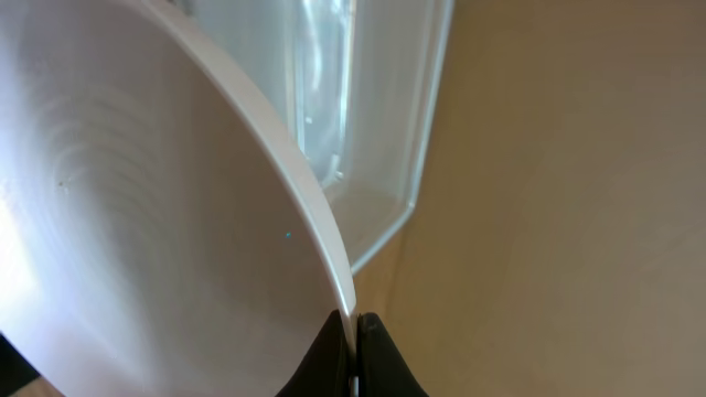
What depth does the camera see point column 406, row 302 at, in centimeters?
84.7cm.
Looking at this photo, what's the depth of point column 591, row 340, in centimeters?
60.4cm.
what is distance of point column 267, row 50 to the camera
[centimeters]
29.2cm.
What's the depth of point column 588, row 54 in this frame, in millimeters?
450mm.
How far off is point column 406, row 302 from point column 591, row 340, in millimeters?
372mm.
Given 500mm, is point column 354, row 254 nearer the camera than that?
Yes.
